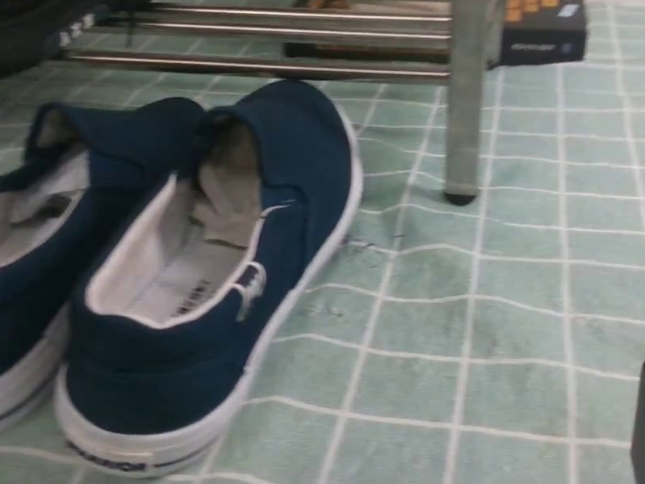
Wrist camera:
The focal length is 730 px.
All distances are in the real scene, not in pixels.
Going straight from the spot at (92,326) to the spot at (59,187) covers 0.15 meters.
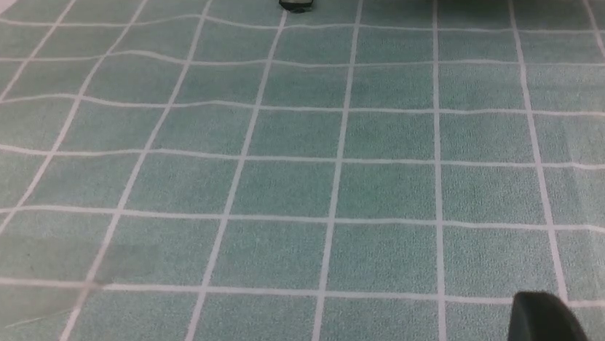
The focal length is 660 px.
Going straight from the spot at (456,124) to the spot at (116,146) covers 0.18 meters.
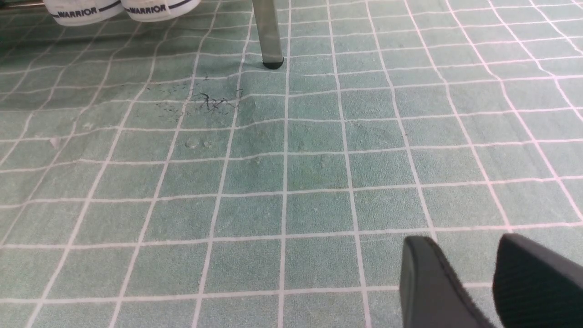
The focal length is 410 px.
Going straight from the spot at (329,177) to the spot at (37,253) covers 0.21 meters.
